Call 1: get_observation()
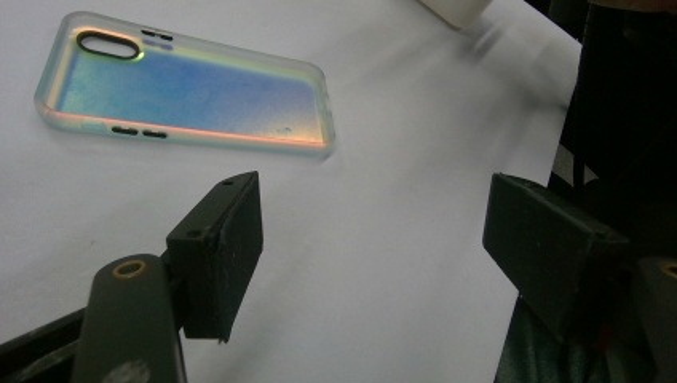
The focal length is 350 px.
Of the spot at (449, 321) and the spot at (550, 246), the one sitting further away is the spot at (449, 321).
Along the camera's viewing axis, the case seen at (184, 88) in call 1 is 20 centimeters out.
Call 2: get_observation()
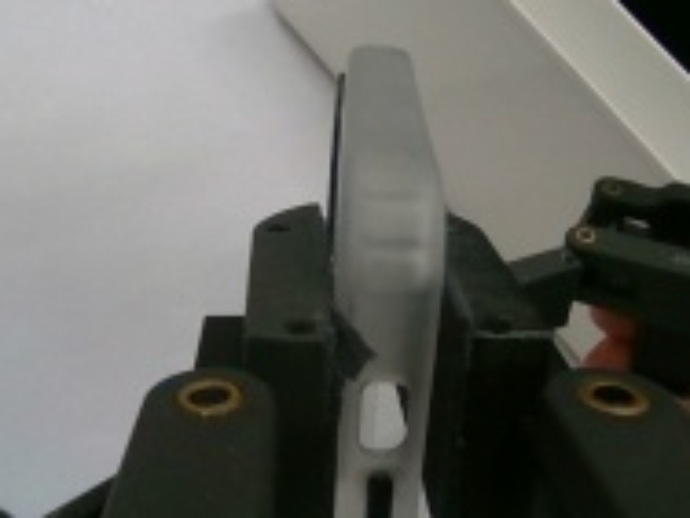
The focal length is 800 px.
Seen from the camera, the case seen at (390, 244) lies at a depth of 8 centimeters.
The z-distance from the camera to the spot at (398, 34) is 37 centimeters.
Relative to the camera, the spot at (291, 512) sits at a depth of 8 centimeters.
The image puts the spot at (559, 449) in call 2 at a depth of 7 centimeters.
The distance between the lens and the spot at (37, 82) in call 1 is 17 centimeters.
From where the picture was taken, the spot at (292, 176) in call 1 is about 19 centimeters away.
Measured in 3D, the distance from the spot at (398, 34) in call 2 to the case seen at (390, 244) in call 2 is 30 centimeters.
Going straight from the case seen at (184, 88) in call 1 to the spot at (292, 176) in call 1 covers 8 centimeters.
